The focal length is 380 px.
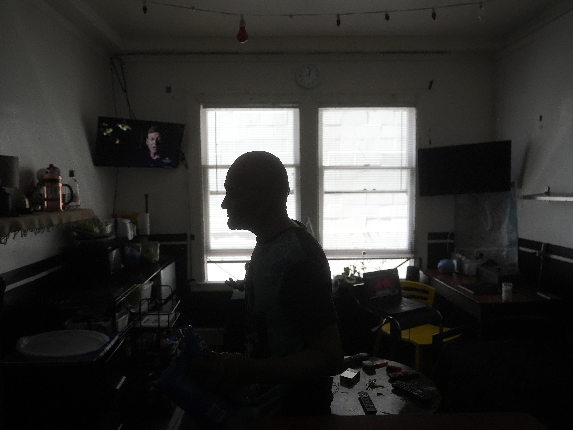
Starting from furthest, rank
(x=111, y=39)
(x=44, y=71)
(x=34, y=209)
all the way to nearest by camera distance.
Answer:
(x=111, y=39) > (x=44, y=71) > (x=34, y=209)

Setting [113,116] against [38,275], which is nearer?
[38,275]

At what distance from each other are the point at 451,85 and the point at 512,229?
155 centimetres

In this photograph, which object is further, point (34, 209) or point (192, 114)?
point (192, 114)

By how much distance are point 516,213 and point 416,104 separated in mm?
1427

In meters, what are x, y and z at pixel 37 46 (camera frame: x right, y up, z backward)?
(-1.71, 1.16, -2.56)

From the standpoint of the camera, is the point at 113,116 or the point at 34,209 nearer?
the point at 34,209

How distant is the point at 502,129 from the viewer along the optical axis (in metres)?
3.87

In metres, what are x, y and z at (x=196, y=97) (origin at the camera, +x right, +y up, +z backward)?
(-0.90, 1.18, -3.76)

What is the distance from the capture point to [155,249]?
327 centimetres

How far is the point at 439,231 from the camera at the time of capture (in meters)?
4.01

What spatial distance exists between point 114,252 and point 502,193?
358cm

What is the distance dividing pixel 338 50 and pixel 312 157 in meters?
1.06

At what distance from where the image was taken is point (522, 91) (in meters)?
3.57

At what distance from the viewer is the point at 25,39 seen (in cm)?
243

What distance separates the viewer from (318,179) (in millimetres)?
3886

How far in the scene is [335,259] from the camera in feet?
12.9

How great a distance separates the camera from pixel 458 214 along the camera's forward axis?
3.97m

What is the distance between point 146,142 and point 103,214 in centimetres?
80

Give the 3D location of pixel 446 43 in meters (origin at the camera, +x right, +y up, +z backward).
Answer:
(1.55, 1.67, -3.72)

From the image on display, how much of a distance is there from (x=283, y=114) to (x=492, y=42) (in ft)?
7.00

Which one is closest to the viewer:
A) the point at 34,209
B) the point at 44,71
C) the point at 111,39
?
the point at 34,209

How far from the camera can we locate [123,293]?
2.44 metres
